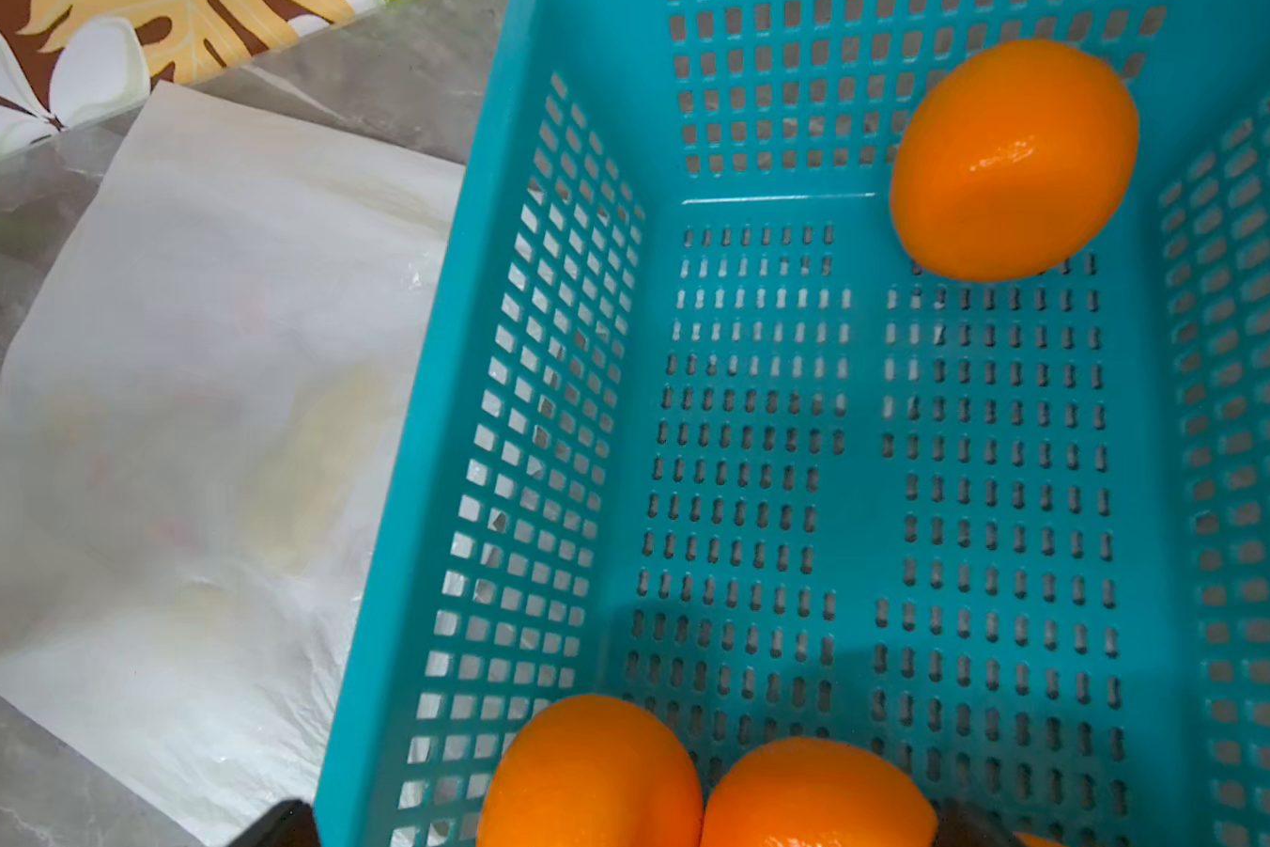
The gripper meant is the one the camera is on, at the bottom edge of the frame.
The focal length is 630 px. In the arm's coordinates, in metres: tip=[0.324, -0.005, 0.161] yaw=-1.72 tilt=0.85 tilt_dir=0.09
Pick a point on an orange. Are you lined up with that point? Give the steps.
Orange: pixel (1023, 134)
Where the gripper would land if lowered vertically: (713, 783)
Gap right in the image ≈ 0.109 m
Gap up in the image ≈ 0.179 m
Image right, in the arm's axes = (cos(yaw), sin(yaw)) = (cos(-1.72), sin(-1.72)) = (-0.149, -0.989)
Image up, in the arm's axes = (-sin(yaw), cos(yaw)) = (0.989, -0.149)
Move = gap right * image right + gap up * image up = 0.109 * (-0.149, -0.989) + 0.179 * (0.989, -0.149) = (0.161, -0.134) m
New position = tip + move = (0.324, -0.005) + (0.161, -0.134) = (0.485, -0.139) m
Distance to move = sqrt(0.161^2 + (-0.134)^2) = 0.209 m
Lined up (within 0.02 m)? 0.209 >= 0.02, so no
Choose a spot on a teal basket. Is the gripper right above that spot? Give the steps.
Teal basket: pixel (1091, 534)
Where the gripper would land if lowered vertically: (713, 783)
Gap right in the image ≈ 0.130 m
Gap up in the image ≈ 0.075 m
Image right, in the arm's axes = (cos(yaw), sin(yaw)) = (cos(-1.72), sin(-1.72)) = (-0.149, -0.989)
Image up, in the arm's axes = (-sin(yaw), cos(yaw)) = (0.989, -0.149)
Move = gap right * image right + gap up * image up = 0.130 * (-0.149, -0.989) + 0.075 * (0.989, -0.149) = (0.055, -0.140) m
New position = tip + move = (0.324, -0.005) + (0.055, -0.140) = (0.379, -0.145) m
Distance to move = sqrt(0.055^2 + (-0.140)^2) = 0.150 m
Lined up (within 0.02 m)? 0.150 >= 0.02, so no
